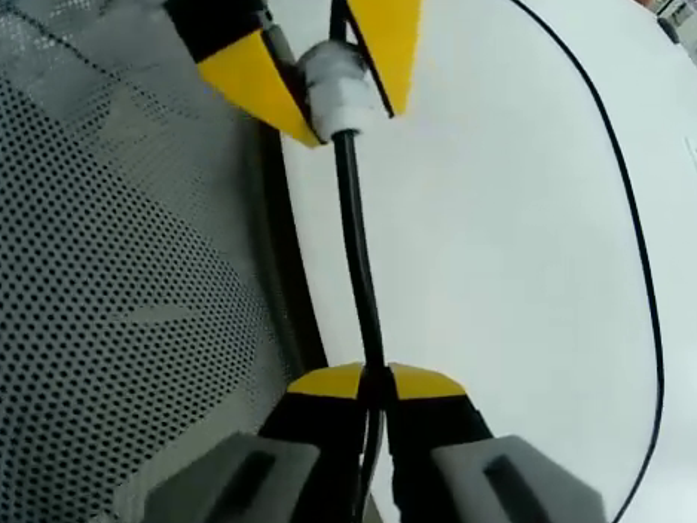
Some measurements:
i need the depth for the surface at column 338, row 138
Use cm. Estimated at 8.2 centimetres.
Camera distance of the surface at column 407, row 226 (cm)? I'd estimate 18.2 centimetres.
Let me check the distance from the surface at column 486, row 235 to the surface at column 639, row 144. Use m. Approximately 0.259 metres.
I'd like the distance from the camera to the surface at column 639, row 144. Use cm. Somewhere near 21.7 centimetres.
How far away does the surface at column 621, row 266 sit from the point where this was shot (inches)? It's 7.5 inches away.
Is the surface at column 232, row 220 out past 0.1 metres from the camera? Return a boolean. true
